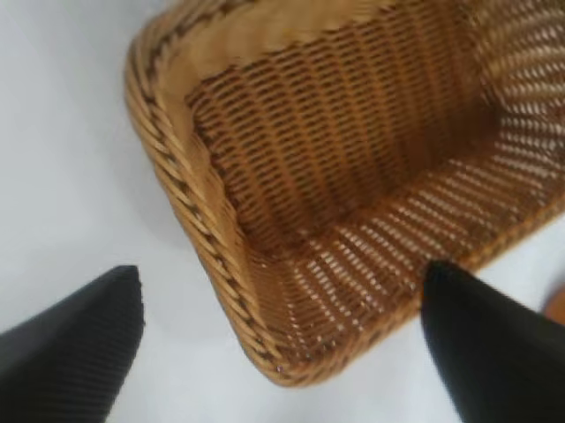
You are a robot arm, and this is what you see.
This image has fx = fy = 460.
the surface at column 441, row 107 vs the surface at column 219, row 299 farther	the surface at column 441, row 107
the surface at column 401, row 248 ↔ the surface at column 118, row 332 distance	214 mm
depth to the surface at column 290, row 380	227 mm
